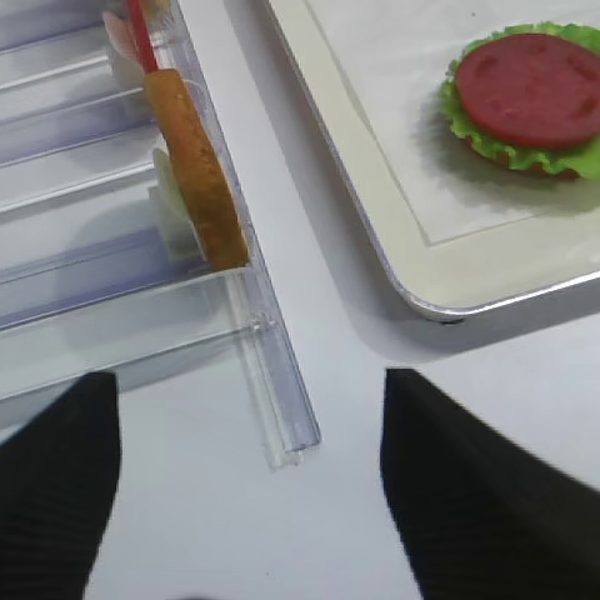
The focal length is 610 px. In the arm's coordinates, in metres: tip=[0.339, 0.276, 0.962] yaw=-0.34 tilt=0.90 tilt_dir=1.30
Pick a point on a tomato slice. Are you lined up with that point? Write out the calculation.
Tomato slice: pixel (539, 90)
Going straight down, the gripper lands at: (279, 527)
Gap right in the image ≈ 0.145 m
Gap up in the image ≈ 0.208 m
Image right, in the arm's axes = (cos(yaw), sin(yaw)) = (cos(-0.34), sin(-0.34)) = (0.943, -0.333)
Image up, in the arm's axes = (-sin(yaw), cos(yaw)) = (0.333, 0.943)
Move = gap right × image right + gap up × image up = 0.145 × (0.943, -0.333) + 0.208 × (0.333, 0.943) = (0.206, 0.148) m
New position = tip + move = (0.339, 0.276) + (0.206, 0.148) = (0.545, 0.424) m
Distance to move = √(0.206² + 0.148²) = 0.254 m
Lined up (within 0.02 m)? 0.254 ≥ 0.02, so no
